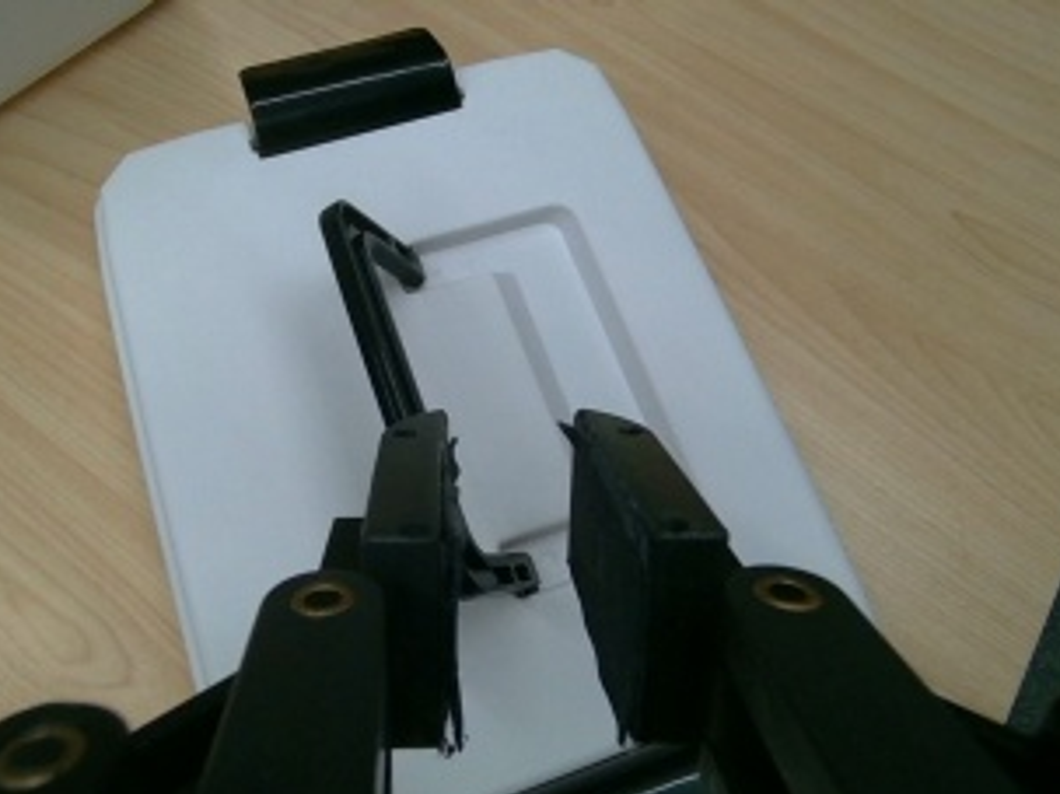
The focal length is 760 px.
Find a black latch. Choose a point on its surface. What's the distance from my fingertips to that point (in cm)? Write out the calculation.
Where the fingertips would meet: at (510, 463), depth ≈ 11.2 cm
Black latch: at (355, 89), depth ≈ 23.7 cm
Ahead = object depth − fingertip depth = 23.7 − 11.2 = 12.5 cm
Right of the fingertips ≈ -3.9 cm
Down from the fingertips ≈ -11.0 cm
Distance = √(ahead² + right² + down²) = √(12.5² + (-3.9)² + (-11.0)²) = 17.1 cm
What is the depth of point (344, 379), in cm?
21.6
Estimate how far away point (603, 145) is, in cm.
24.5
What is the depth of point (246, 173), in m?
0.237
